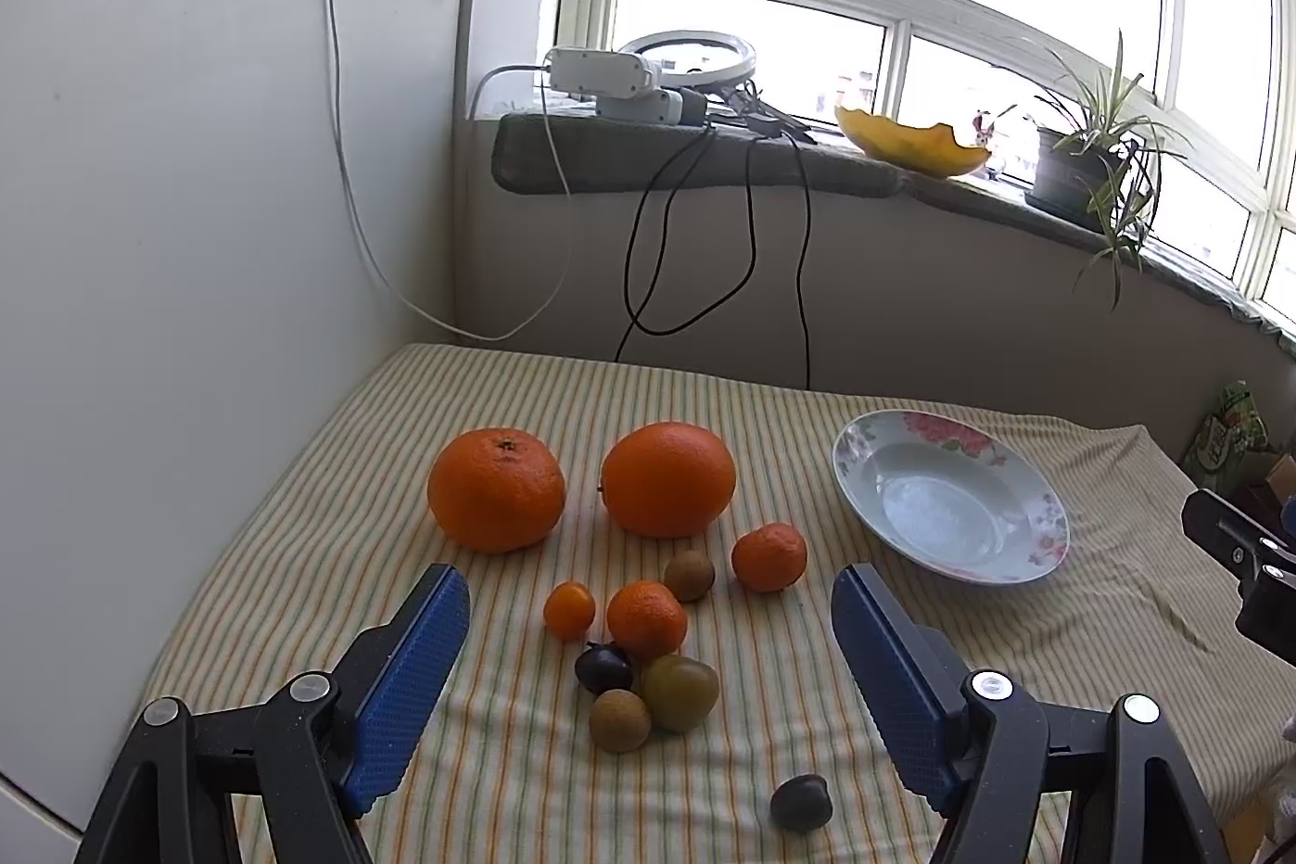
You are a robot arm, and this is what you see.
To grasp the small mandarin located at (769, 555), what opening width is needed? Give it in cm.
3.9 cm

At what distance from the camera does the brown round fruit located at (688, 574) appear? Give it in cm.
27.4 cm

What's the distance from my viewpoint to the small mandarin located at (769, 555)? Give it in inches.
10.7 in

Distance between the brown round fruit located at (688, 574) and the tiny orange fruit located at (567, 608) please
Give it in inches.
2.5 in

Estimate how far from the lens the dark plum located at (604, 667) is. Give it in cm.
22.3 cm

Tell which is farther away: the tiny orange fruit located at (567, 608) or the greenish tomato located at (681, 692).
the tiny orange fruit

